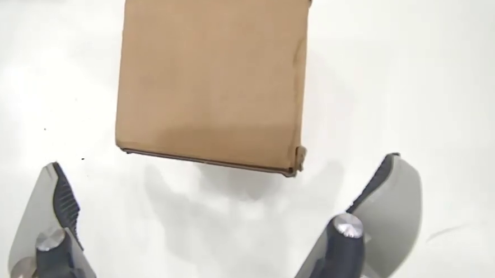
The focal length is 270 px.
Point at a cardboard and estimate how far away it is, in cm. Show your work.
Location: (213, 61)
Opposite edges: (121, 61), (305, 71)
Size in the image = sqrt((305 - 121)^2 + (71 - 61)^2) = 184 px
Real size ≈ 7.4 cm
Distance = focal length * real size / size in the image = 270 * 7.4 / 184 = 10.9 cm
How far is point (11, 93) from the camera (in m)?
0.230
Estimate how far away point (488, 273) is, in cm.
15.8
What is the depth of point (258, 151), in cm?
10.0
